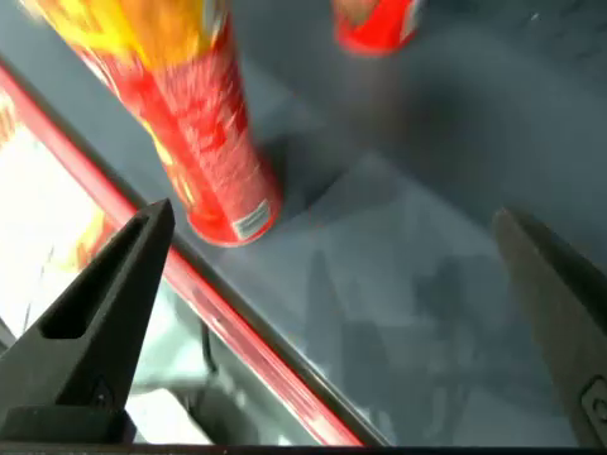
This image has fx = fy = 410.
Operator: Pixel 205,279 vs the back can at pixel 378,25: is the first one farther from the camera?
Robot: no
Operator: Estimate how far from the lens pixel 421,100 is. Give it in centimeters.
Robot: 34.0 centimeters
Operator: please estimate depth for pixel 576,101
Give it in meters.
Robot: 0.329 meters
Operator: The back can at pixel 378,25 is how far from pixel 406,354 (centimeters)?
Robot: 25.1 centimeters
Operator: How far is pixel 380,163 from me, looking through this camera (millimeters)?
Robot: 319 millimeters
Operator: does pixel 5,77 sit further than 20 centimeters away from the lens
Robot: yes
